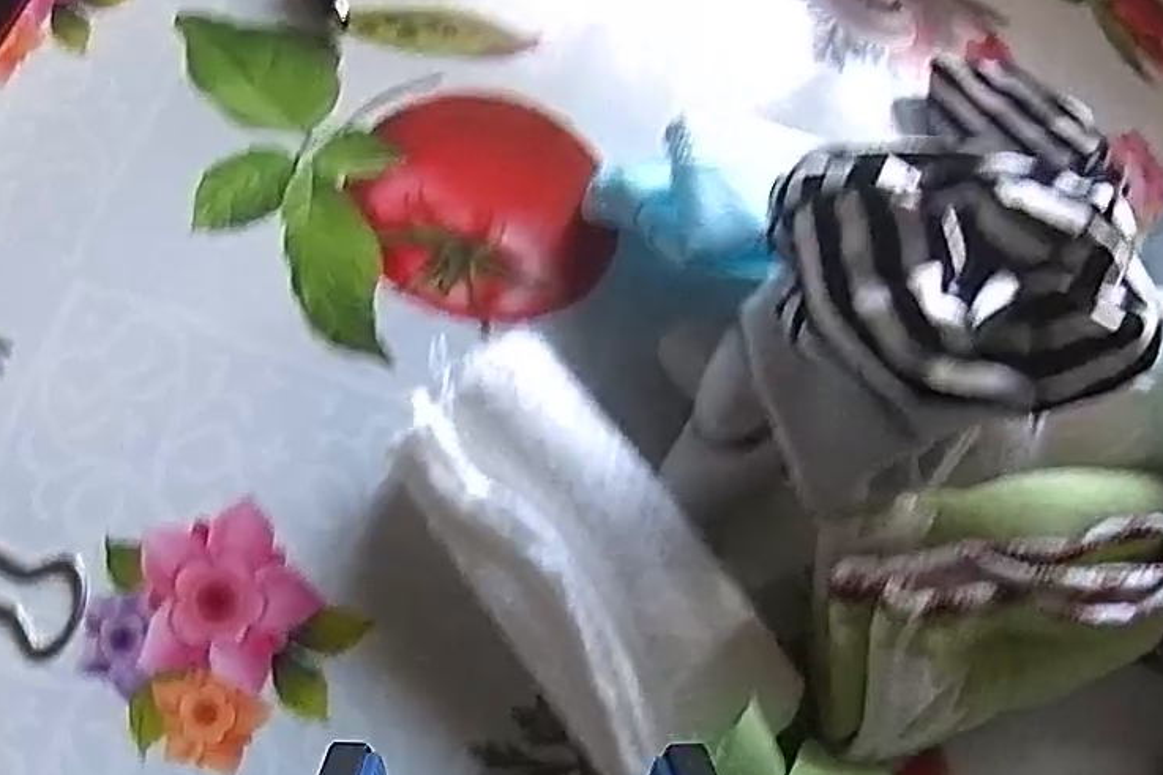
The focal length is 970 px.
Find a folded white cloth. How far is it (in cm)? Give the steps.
Pixel: (595, 559)
Edge pixels: (450, 369), (712, 743)
Size in the image = √((712 − 450)² + (743 − 369)²) = 457 px
Physical size ≈ 9.3 cm
Distance = focal length × physical size ÷ size in the image = 970 × 9.3 ÷ 457 = 19.7 cm
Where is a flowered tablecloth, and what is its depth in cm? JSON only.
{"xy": [138, 449], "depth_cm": 20.1}
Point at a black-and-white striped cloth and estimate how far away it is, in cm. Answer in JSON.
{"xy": [974, 259], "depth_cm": 15.5}
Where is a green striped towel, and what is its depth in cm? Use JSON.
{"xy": [1005, 591], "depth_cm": 19.0}
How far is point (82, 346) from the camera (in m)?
0.20
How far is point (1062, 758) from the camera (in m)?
0.23
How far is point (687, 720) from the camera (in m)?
0.19
